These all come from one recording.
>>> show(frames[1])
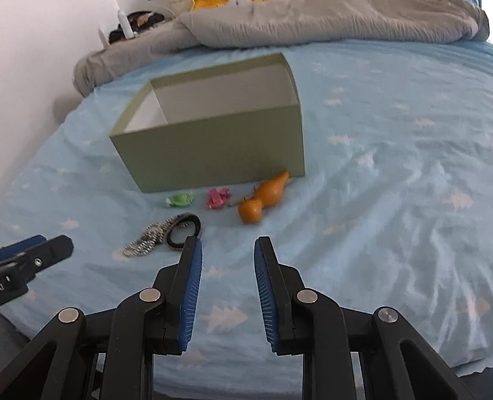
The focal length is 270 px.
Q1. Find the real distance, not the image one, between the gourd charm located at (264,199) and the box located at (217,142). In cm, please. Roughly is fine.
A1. 8 centimetres

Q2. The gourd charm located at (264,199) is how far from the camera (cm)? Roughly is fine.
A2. 31 centimetres

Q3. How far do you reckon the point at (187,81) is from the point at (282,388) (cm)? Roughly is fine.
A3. 45 centimetres

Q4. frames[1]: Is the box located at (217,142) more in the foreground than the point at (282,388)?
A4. No

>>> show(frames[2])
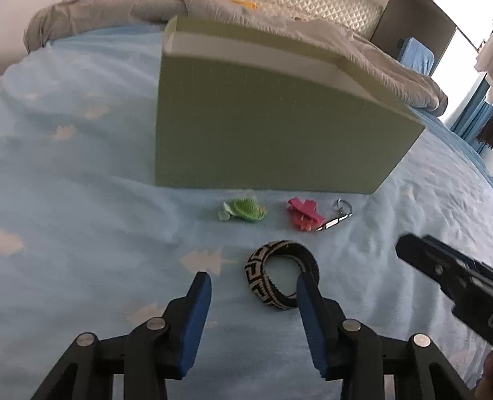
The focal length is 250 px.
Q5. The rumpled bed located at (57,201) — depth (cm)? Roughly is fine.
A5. 15 centimetres

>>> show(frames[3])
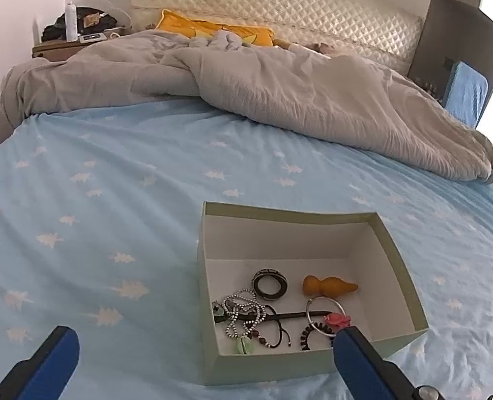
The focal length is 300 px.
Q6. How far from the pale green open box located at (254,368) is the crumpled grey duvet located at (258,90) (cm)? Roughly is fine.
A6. 63 centimetres

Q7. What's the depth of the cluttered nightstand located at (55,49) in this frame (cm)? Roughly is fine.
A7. 114 centimetres

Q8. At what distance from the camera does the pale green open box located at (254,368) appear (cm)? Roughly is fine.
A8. 24 centimetres

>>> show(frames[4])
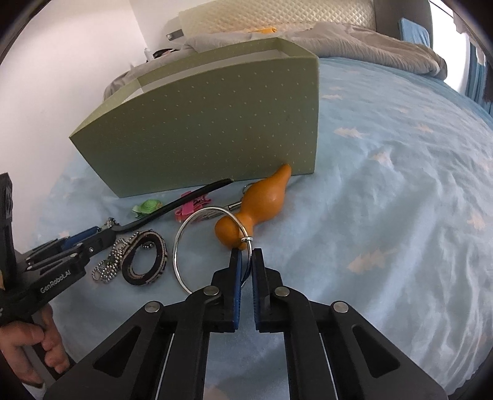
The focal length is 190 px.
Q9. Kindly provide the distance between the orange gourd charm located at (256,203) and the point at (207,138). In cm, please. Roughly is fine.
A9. 6 centimetres

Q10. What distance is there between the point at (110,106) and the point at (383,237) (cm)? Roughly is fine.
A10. 34 centimetres

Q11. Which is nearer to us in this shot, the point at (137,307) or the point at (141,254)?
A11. The point at (137,307)

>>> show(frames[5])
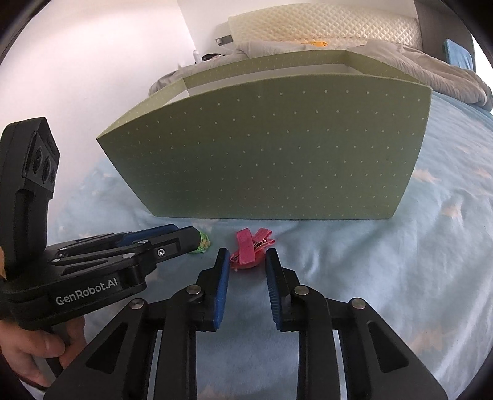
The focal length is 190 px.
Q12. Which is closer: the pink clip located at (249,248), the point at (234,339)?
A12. The point at (234,339)

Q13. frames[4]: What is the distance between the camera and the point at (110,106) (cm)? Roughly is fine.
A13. 18 centimetres

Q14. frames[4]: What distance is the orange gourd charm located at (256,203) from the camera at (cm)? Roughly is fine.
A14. 13 centimetres

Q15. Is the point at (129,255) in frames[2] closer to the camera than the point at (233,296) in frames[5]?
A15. No

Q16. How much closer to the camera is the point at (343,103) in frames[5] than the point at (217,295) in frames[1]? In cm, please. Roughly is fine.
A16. 18 centimetres

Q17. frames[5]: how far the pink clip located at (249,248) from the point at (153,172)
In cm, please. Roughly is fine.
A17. 9 centimetres

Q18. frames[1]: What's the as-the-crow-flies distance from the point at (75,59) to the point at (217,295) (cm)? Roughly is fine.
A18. 166 centimetres

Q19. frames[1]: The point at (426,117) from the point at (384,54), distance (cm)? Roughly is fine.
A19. 31 centimetres

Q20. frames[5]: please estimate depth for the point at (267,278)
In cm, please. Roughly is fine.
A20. 11 centimetres

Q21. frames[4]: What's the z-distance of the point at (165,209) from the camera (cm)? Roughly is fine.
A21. 16 centimetres

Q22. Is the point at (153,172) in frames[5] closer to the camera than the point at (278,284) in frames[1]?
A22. No

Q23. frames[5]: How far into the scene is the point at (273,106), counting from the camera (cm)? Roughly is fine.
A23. 8 centimetres

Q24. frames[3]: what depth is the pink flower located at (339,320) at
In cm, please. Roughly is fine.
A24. 36 centimetres

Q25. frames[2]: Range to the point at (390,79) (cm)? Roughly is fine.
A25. 66 centimetres

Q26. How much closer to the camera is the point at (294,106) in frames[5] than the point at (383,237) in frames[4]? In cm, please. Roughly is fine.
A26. 4 centimetres

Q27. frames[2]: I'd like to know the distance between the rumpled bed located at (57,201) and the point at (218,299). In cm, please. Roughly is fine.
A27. 15 centimetres

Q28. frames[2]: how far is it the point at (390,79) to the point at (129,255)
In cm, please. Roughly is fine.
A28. 89 centimetres

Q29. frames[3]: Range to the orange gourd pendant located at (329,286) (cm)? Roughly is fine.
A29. 39 centimetres

